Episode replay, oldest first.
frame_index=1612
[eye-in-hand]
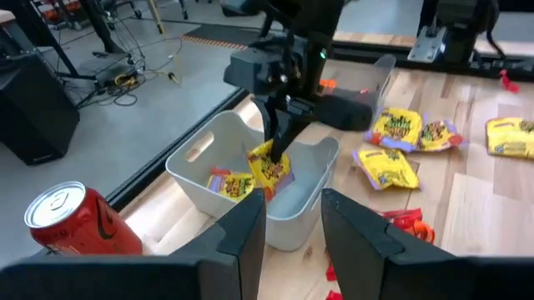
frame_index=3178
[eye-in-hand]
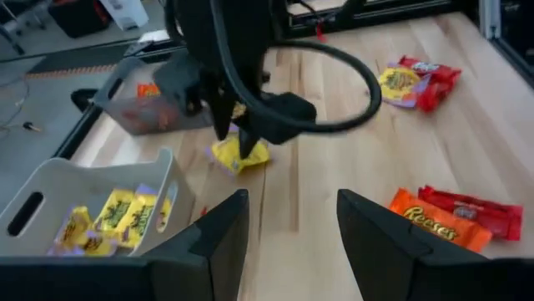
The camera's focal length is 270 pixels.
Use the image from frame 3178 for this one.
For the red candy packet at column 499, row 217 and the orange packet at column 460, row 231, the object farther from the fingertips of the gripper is the red candy packet.
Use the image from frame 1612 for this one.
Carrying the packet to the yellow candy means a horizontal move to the right in the frame.
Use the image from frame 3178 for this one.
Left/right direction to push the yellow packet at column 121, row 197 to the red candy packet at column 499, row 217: right.
